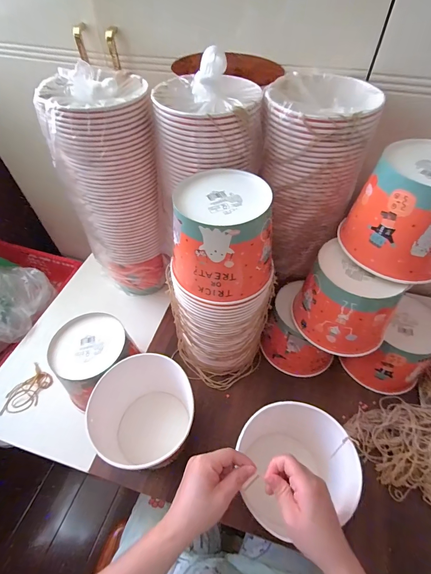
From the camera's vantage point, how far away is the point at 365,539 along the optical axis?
18.88 inches

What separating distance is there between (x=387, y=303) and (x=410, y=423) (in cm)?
24.5

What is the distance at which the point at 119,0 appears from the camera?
21.34 inches

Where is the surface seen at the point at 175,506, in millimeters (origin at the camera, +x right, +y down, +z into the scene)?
(-45, 249, 336)

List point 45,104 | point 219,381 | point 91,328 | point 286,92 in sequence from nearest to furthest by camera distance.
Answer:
point 45,104, point 286,92, point 91,328, point 219,381

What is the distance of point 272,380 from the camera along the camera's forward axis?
62.3 cm

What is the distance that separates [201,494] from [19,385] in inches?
18.31

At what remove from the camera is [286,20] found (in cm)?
56.8

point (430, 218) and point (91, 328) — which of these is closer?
point (430, 218)

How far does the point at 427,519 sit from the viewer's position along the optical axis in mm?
469

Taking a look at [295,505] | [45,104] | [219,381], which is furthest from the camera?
[219,381]

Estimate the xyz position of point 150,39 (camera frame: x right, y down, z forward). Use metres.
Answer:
(-0.132, -0.501, 0.599)

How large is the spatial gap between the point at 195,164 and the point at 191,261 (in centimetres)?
16.4

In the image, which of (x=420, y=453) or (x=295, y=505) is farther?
(x=420, y=453)

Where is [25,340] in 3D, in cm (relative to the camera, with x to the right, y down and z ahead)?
(-42.3, 12.0, 65.9)

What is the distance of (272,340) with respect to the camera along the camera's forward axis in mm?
634

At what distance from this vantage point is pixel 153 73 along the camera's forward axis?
1.965 ft

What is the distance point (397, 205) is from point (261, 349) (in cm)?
38.1

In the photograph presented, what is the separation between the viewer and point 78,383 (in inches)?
19.03

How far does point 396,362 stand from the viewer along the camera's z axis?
0.523 m

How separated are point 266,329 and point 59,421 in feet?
1.520

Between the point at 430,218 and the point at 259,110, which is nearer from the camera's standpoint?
the point at 430,218

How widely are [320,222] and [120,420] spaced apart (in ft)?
1.678
